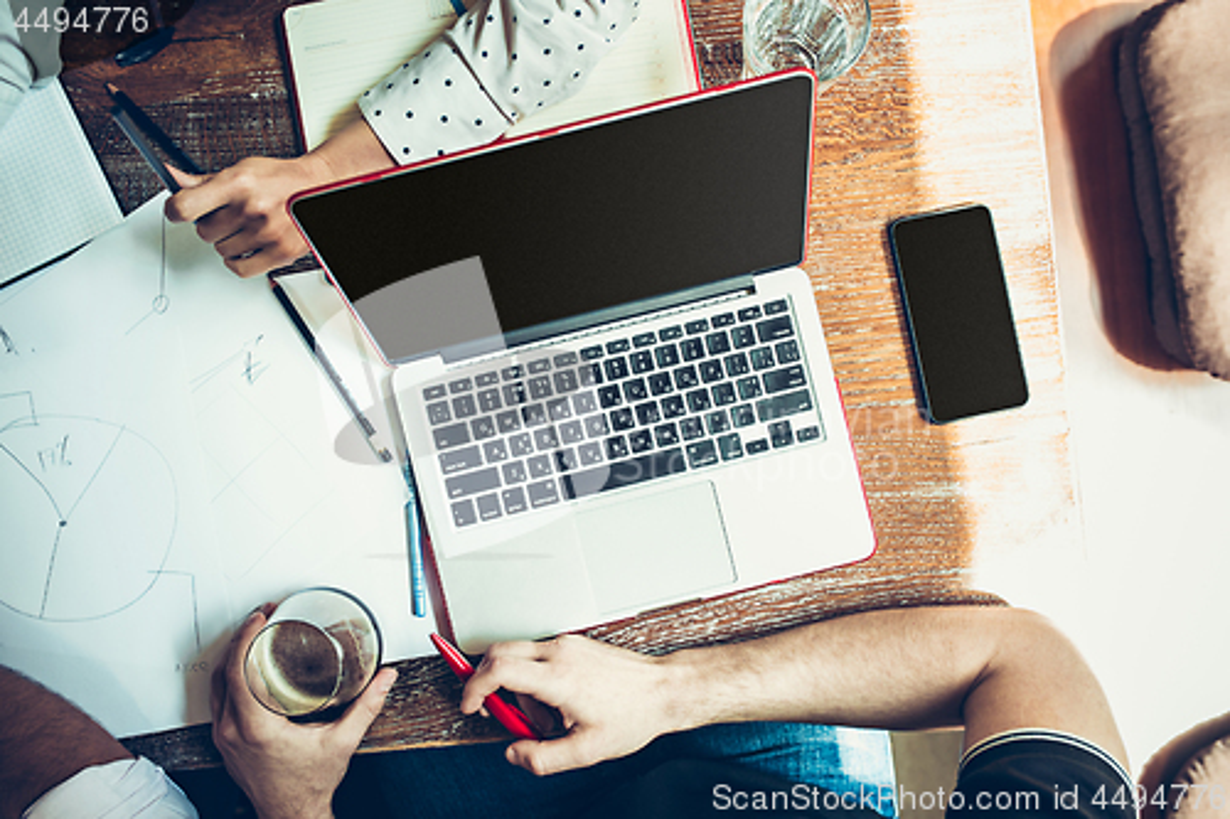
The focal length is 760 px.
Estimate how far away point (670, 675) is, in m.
0.520
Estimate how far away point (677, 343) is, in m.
0.497
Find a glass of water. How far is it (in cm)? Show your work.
Position in the image: (313, 655)
Edge pixels: (259, 702), (367, 608)
Size in the image = √((367 − 259)² + (702 − 608)²) = 143 px
Actual size ≈ 9.4 cm
Depth = focal length × actual size / size in the image = 760 × 9.4 / 143 = 50.0 cm
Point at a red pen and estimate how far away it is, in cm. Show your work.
Position in the image: (490, 699)
Edge pixels: (431, 635), (532, 739)
Size in the image = √((532 − 431)² + (739 − 635)²) = 145 px
Actual size ≈ 9.6 cm
Depth = focal length × actual size / size in the image = 760 × 9.6 / 145 = 50.3 cm
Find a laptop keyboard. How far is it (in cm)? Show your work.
Position in the image: (621, 409)
Edge pixels: (439, 453), (803, 365)
Size in the image = √((803 − 439)² + (453 − 365)²) = 374 px
Actual size ≈ 24.5 cm
Depth = focal length × actual size / size in the image = 760 × 24.5 / 374 = 49.8 cm
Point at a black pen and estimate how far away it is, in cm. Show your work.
Position in the image: (330, 372)
Edge pixels: (269, 279), (389, 461)
Size in the image = √((389 − 269)² + (461 − 279)²) = 218 px
Actual size ≈ 14.6 cm
Depth = focal length × actual size / size in the image = 760 × 14.6 / 218 = 50.9 cm
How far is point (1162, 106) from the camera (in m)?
0.538
